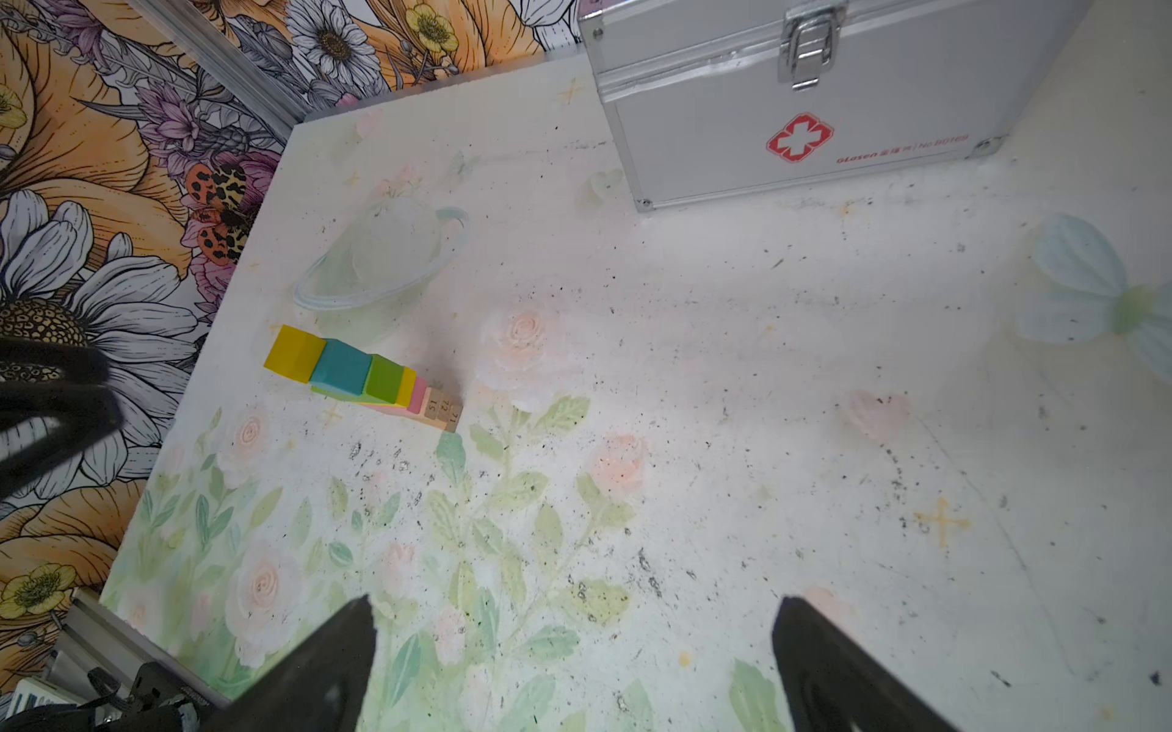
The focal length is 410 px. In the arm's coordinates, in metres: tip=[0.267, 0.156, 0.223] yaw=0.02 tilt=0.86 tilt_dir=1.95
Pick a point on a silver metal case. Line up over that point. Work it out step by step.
Silver metal case: pixel (754, 95)
Where the gripper would land: (690, 563)
Offset right in the picture ≈ 0.076 m
Offset up in the picture ≈ 0.268 m
Picture right, in the arm's axes = (cos(yaw), sin(yaw)) = (cos(0.02), sin(0.02)) = (1.000, 0.020)
Picture up, in the arm's axes = (-sin(yaw), cos(yaw)) = (-0.020, 1.000)
Move = offset right * picture right + offset up * picture up = 0.076 * (1.000, 0.020) + 0.268 * (-0.020, 1.000) = (0.071, 0.270) m
New position = tip + move = (0.267, 0.156) + (0.071, 0.270) = (0.338, 0.426) m
Distance to move = sqrt(0.071^2 + 0.270^2) = 0.279 m
Lined up already (within 0.02 m)? 0.279 >= 0.02, so no
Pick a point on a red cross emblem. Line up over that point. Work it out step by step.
Red cross emblem: pixel (807, 133)
Where the gripper would land: (690, 563)
Offset right in the picture ≈ 0.109 m
Offset up in the picture ≈ 0.263 m
Picture right, in the arm's axes = (cos(yaw), sin(yaw)) = (cos(0.02), sin(0.02)) = (1.000, 0.020)
Picture up, in the arm's axes = (-sin(yaw), cos(yaw)) = (-0.020, 1.000)
Move = offset right * picture right + offset up * picture up = 0.109 * (1.000, 0.020) + 0.263 * (-0.020, 1.000) = (0.104, 0.265) m
New position = tip + move = (0.267, 0.156) + (0.104, 0.265) = (0.371, 0.421) m
Distance to move = sqrt(0.104^2 + 0.265^2) = 0.285 m
Lined up already (within 0.02 m)? 0.285 >= 0.02, so no
